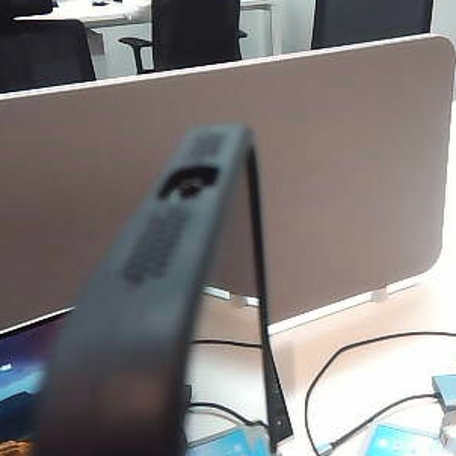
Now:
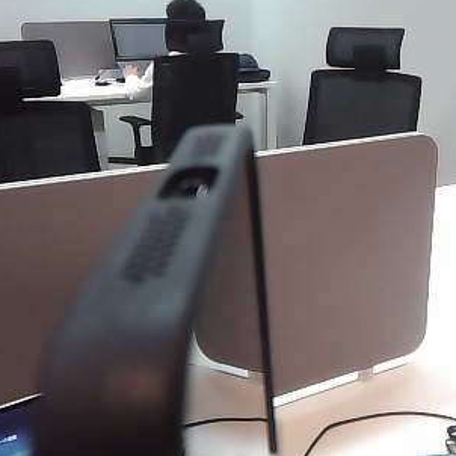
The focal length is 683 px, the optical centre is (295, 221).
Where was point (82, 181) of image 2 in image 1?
[67, 93]
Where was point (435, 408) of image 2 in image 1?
[452, 327]
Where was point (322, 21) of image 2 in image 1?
out of view
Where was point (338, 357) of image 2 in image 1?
[349, 279]
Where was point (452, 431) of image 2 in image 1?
out of view
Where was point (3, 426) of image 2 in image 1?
out of view
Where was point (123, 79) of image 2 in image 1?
out of view
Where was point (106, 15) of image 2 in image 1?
out of view
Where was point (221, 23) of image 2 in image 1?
out of view
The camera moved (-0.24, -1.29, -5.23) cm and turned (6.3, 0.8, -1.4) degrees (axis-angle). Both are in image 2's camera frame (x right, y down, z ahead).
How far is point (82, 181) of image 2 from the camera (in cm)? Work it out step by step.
In image 1: (67, 93)
Lens distortion: small
With the camera's turn undone = (67, 93) rotated by (-6.3, -0.8, 1.4) degrees = (62, 163)
Disparity in x = 62 - 82 = -20 px
Pixels from centre = 62 - 295 = -233 px
Depth = (focal length * move right - pixels from centre * move ahead) / disparity = (683 * (-0.24) - (-233) * (-5.23)) / (-20) = (-163.92 - 1218.59) / (-20) = -1382.51 / (-20) = 69.1 cm
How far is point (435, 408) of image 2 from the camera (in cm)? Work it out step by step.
In image 1: (452, 327)
Lens distortion: small
With the camera's turn undone = (452, 327) rotated by (-6.3, -0.8, 1.4) degrees = (442, 409)
Disparity in x = 442 - 435 = 7 px, too small to triangulate
Estimated depth: about 91.5 cm
